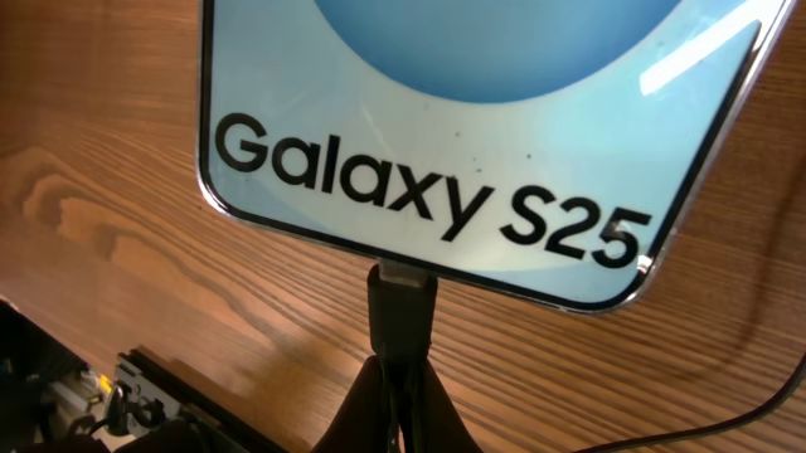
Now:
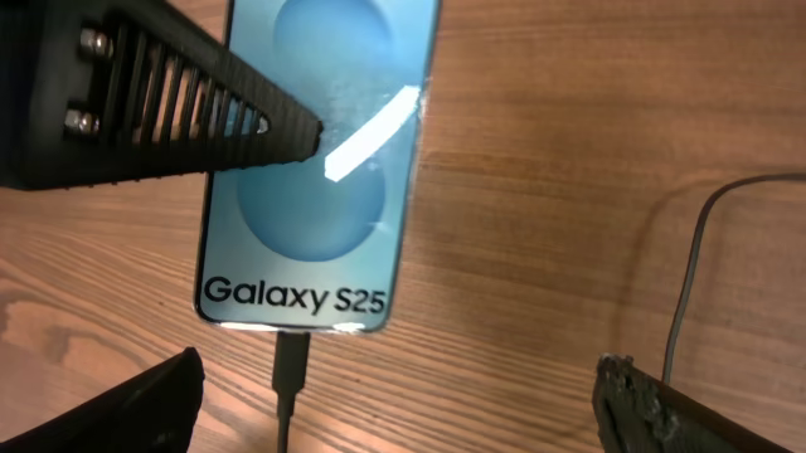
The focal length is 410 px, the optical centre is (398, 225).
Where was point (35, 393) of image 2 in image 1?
[89, 285]
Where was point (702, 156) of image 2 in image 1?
out of view
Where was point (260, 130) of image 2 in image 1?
out of view
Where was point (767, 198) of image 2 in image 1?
out of view
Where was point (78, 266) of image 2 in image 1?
[121, 165]
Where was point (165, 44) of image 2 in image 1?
moved
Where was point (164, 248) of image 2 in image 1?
hidden
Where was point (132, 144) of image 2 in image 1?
moved
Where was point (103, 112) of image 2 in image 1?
moved
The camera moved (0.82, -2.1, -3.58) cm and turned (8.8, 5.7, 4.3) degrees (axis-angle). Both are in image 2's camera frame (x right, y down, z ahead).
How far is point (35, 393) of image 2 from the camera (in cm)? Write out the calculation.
In image 1: (89, 285)
Lens distortion: small
Corrected for the turn = (89, 285) rotated by (-8.8, -5.7, -4.3) degrees = (13, 388)
Shift in x = 13 − 35 = -22 px
Pixels from centre = 13 − 398 = -385 px
Depth = (focal length × move right − pixels from centre × move ahead) / shift = (410 × 0.82 − (-385) × (-3.58)) / (-22) = (336.2 − 1378.3) / (-22) = -1042.1 / (-22) = 47.4 cm
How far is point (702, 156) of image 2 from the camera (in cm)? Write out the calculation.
In image 1: out of view, so can't triangulate
Estimated depth ≈ 26.0 cm
